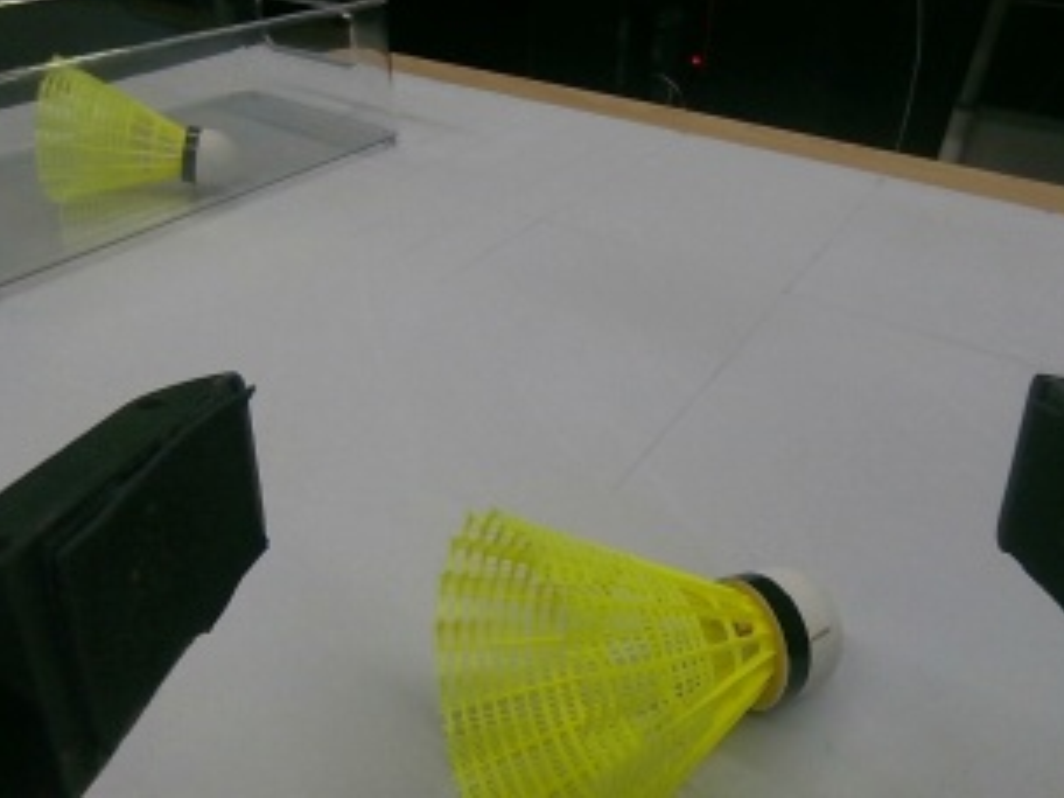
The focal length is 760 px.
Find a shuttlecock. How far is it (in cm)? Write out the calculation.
Position in the image: (110, 145)
Edge pixels: (36, 133), (222, 133)
Span in the image = 222 − 36 = 186 px
Physical span ≈ 7.4 cm
Distance = focal length × physical span / span in the image = 760 × 7.4 / 186 = 30.2 cm
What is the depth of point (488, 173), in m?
0.396
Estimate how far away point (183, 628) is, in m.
0.072
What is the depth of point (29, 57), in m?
0.392
